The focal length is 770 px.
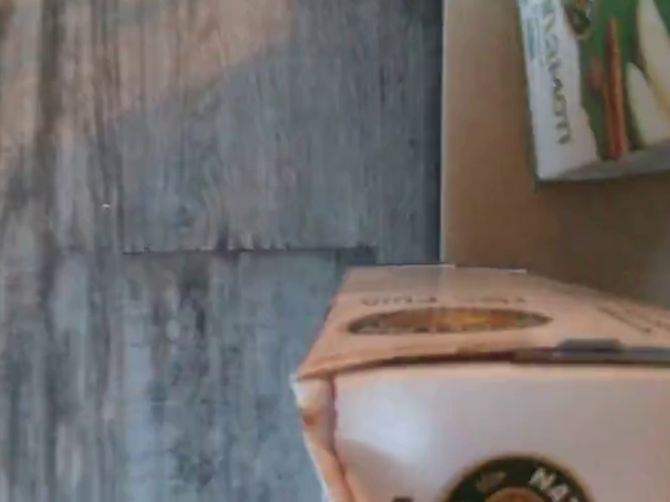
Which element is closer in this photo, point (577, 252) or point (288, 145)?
point (577, 252)

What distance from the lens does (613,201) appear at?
32.0cm

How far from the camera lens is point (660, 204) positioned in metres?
0.320

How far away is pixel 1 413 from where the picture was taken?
1.336 feet

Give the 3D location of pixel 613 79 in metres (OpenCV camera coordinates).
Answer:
(0.078, -0.048, 0.219)

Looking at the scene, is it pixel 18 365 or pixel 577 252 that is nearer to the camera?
pixel 577 252

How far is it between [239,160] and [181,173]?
0.031 m

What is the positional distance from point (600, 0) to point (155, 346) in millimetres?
276

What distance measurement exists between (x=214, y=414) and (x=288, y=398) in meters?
0.039

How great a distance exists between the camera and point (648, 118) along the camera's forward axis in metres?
0.202

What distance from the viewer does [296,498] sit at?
15.86 inches

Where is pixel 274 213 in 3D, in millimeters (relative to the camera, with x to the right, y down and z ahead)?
(-32, -19, 403)

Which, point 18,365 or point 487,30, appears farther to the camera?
point 18,365

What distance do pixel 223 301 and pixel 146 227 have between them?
2.18 inches

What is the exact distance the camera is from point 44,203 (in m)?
0.406

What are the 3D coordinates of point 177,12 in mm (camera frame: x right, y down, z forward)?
(-82, -124, 404)

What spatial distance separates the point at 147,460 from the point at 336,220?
158mm

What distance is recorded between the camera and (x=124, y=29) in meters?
0.405

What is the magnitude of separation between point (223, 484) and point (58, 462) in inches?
3.40

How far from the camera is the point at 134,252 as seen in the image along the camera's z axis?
0.404 metres

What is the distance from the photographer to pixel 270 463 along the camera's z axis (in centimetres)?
40.3
